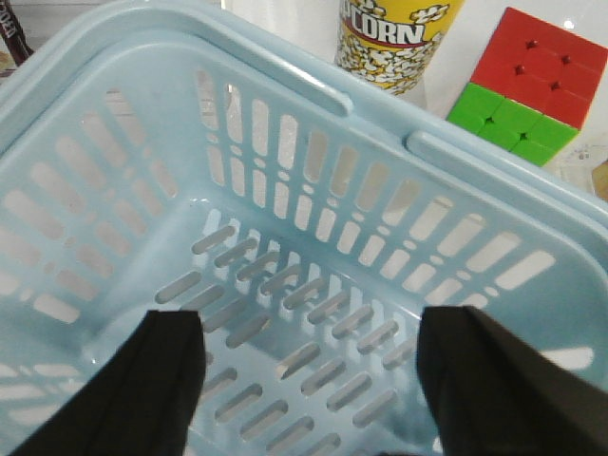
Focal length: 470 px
Input: Guess how far point (98,60) is from the lens. Answer in inches.
Output: 9.4 inches or so.
Input: From the viewpoint of this shot, is point (303,117) under 4.9 inches away? Answer yes or no.
Output: no
Input: Which sits closer to the camera, point (376,392) or point (465,275), in this frame?
Output: Going with point (465,275).
Input: Estimate how far point (465,275) lies from point (98,60) in the physical scene. Answer in inches.
Output: Roughly 9.6 inches.
Input: Estimate how far from the lens point (49,391) is. Answer in inches.
Output: The camera is 10.5 inches from point (49,391).
Input: Estimate depth: point (83,199). Answer in inches.
Output: Approximately 11.1 inches.
Input: Tell me how far into the scene point (340,205) sits, measured from the camera. Answer in inches.
Output: I'd estimate 12.1 inches.
